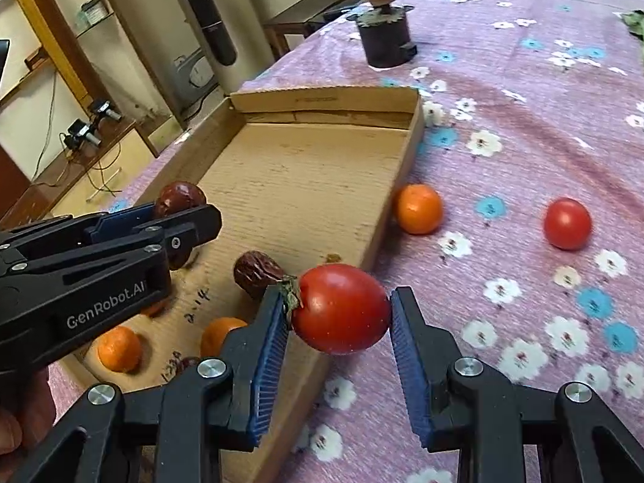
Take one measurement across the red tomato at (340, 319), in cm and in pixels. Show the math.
Physical span ≈ 2.9 cm
Edges: (334, 354), (351, 265)
Apparent span = √((351 - 334)² + (354 - 265)²) = 91 px
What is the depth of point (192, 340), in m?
0.23
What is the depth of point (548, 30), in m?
0.37
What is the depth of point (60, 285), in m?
0.09
